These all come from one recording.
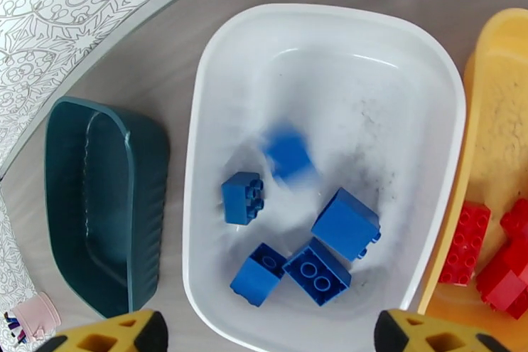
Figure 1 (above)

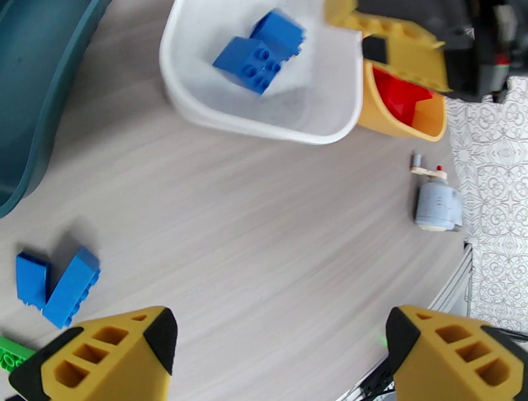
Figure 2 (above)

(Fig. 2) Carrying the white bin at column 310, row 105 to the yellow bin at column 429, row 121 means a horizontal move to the right in the frame.
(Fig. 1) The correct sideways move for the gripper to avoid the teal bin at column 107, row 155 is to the right.
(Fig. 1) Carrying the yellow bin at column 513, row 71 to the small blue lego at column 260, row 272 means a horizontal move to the left in the frame.
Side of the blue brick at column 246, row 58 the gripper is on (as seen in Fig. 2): right
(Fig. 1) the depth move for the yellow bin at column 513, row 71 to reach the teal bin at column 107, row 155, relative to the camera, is farther
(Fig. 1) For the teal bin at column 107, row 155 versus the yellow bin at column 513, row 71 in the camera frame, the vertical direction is down.
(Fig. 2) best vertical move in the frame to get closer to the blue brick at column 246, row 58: up
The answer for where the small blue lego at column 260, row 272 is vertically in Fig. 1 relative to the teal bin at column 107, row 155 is down.
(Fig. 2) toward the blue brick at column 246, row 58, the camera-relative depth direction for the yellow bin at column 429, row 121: closer
